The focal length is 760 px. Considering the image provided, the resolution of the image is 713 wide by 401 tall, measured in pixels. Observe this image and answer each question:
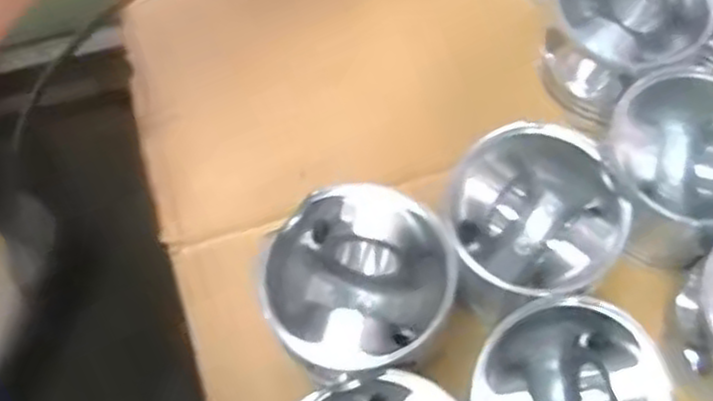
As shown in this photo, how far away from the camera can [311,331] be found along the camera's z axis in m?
0.358

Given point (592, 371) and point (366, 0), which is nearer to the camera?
point (592, 371)

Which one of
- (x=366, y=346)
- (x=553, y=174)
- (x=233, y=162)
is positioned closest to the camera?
(x=366, y=346)

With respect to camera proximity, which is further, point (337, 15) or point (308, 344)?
point (337, 15)

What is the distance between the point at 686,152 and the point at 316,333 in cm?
22.7

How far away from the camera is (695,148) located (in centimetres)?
40.5

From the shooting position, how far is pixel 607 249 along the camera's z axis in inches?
13.61

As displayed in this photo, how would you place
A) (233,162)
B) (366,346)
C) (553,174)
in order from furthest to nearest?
(233,162), (553,174), (366,346)

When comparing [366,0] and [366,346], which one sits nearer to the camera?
[366,346]

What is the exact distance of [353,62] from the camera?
47.4 centimetres

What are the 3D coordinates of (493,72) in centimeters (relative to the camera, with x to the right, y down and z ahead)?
(8.3, -7.8, 46.0)

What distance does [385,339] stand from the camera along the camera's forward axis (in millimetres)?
350

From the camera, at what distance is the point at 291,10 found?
500 millimetres

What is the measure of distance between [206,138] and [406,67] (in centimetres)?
12.6

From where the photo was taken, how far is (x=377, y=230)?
0.370 metres

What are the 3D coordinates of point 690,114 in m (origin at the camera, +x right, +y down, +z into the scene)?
(0.186, -0.049, 0.404)

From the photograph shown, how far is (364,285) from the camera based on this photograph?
399 mm

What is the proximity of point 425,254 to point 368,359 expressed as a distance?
0.222 feet

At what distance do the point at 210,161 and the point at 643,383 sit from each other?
0.903 ft

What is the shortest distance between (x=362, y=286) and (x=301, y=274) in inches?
1.25

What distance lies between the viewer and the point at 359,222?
36.7 centimetres

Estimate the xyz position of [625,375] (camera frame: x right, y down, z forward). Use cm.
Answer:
(12.0, 7.9, 32.6)

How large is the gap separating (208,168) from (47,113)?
118.7cm
